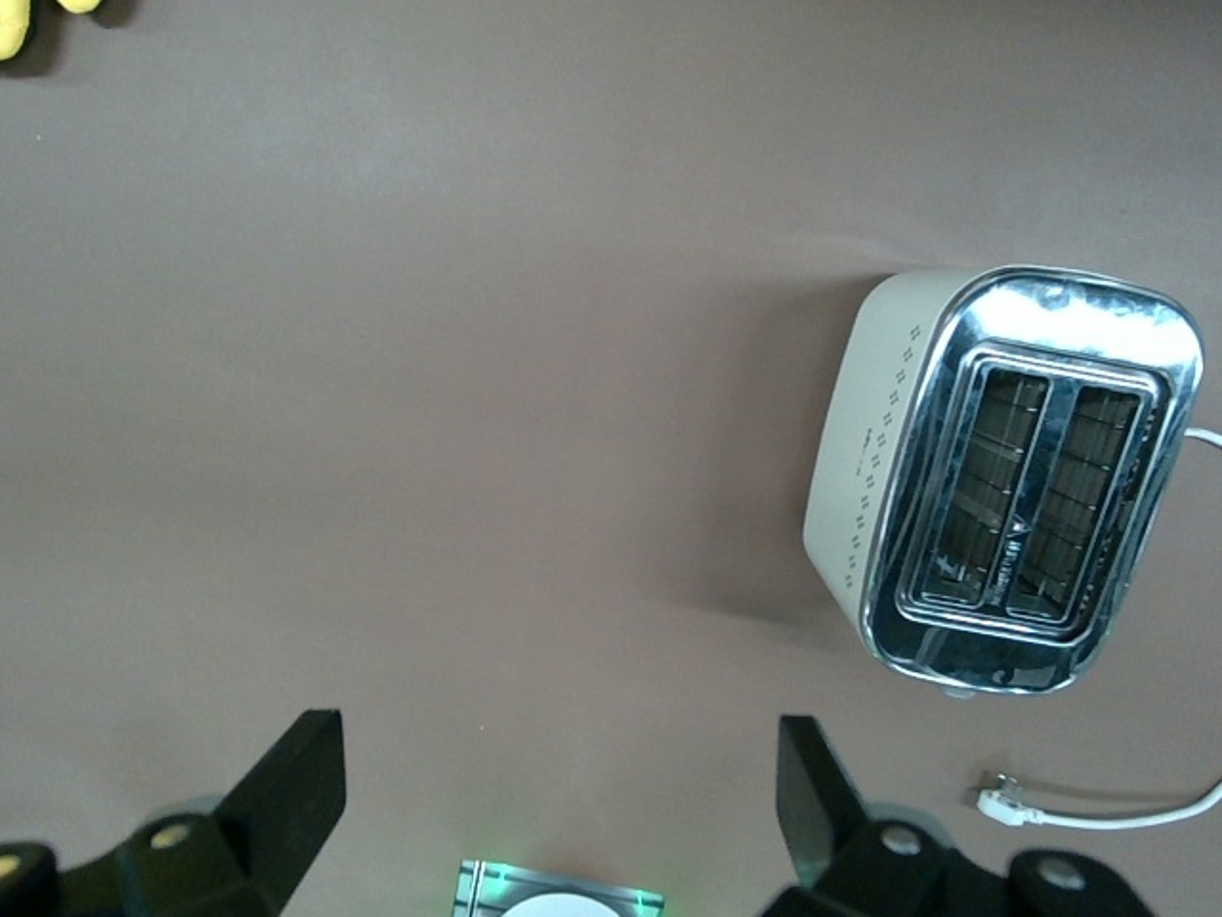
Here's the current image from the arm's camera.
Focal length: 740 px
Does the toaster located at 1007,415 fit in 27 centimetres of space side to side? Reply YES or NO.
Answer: YES
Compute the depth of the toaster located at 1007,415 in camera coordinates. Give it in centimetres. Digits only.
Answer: 44.1
